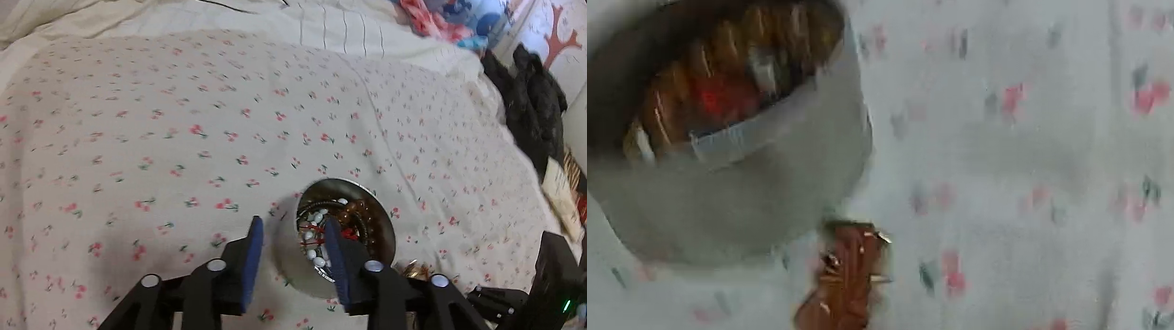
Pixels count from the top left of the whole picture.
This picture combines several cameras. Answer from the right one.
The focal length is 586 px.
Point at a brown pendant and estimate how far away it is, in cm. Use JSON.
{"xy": [845, 292], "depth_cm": 14.7}
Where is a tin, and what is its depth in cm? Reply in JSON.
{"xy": [732, 179], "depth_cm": 14.9}
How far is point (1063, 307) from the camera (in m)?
0.13
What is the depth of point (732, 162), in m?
0.14
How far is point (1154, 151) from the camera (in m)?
0.14
